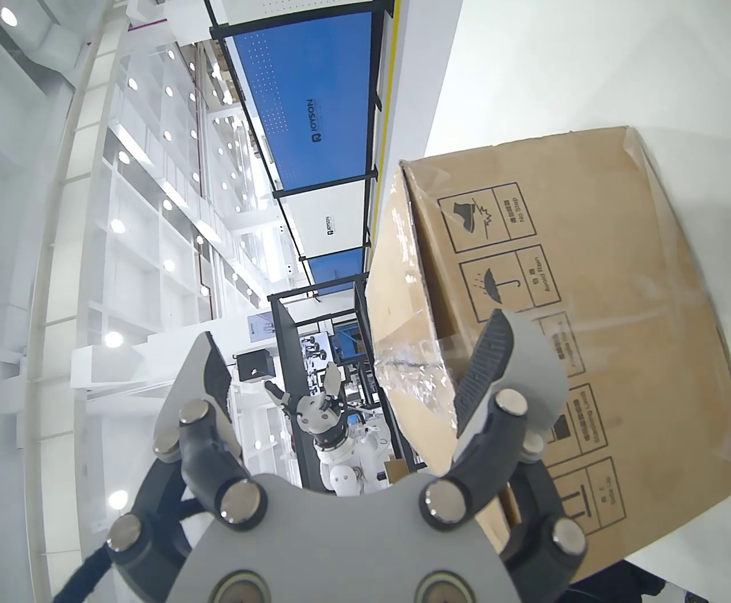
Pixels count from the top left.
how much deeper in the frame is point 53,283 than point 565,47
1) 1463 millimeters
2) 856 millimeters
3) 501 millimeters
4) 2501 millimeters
4)
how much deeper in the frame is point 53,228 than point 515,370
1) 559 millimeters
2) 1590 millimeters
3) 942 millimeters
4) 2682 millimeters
4)
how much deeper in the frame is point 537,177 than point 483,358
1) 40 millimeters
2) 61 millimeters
2)
